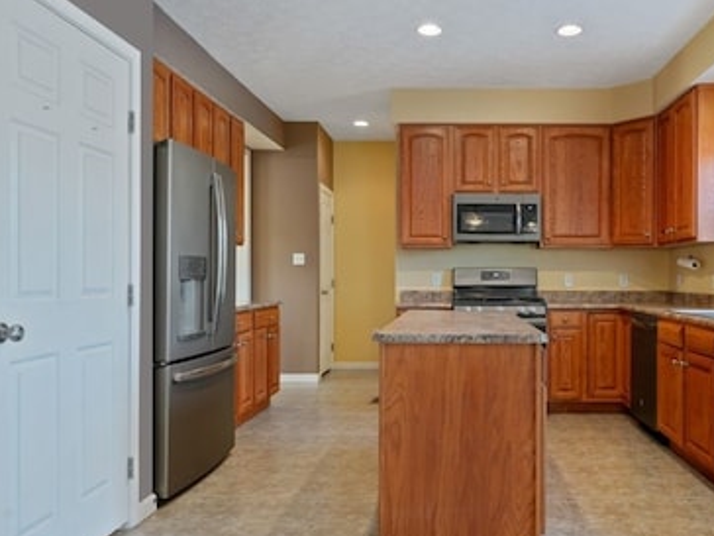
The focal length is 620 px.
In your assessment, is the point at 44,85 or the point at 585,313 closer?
the point at 44,85

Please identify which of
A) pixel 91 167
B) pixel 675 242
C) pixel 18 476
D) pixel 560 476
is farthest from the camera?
pixel 675 242

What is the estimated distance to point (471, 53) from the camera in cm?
438

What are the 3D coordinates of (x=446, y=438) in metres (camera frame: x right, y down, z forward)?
(0.35, 0.65, 2.32)

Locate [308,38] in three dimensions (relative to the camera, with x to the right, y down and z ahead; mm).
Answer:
(-290, -1519, 4209)

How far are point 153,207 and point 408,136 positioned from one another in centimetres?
273

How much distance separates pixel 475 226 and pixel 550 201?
0.69 metres

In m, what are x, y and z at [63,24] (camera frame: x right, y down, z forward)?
(-1.05, -0.89, 2.48)

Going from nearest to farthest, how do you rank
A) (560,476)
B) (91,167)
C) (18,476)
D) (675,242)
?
(18,476), (91,167), (560,476), (675,242)

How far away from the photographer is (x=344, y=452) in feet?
13.1

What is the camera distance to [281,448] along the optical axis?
13.6ft

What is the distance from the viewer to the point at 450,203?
5256 millimetres

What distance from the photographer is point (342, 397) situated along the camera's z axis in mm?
5777

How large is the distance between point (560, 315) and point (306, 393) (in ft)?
8.41

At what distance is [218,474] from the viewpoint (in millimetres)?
3659

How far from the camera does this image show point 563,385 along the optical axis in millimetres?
4808

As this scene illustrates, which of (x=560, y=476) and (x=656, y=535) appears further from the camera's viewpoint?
(x=560, y=476)

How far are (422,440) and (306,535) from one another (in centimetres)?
79

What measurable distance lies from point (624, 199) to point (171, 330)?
372cm

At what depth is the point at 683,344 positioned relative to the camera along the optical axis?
3.36 metres

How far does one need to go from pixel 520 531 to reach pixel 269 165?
5.00 m

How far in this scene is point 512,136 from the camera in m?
5.18

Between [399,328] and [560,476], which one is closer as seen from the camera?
[399,328]
